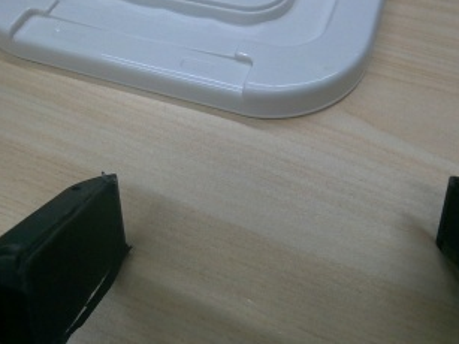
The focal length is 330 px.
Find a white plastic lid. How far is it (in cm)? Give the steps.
Location: (254, 50)
Edge pixels: (9, 51), (370, 51)
Span in the image = 370 - 9 = 361 px
Physical span ≈ 13.9 cm
Depth = focal length · physical span / span in the image = 330 · 13.9 / 361 = 12.7 cm
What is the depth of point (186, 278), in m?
0.09
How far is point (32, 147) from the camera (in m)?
0.11
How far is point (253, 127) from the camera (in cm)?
11.5
